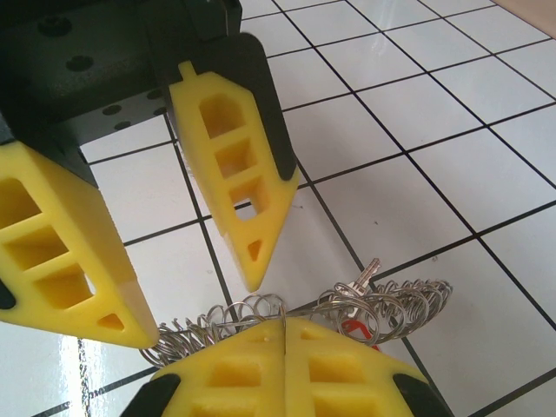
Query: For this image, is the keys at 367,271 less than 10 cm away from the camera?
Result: no
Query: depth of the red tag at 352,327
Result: About 23.0 cm.
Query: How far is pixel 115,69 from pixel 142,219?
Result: Estimated: 19.7 cm.
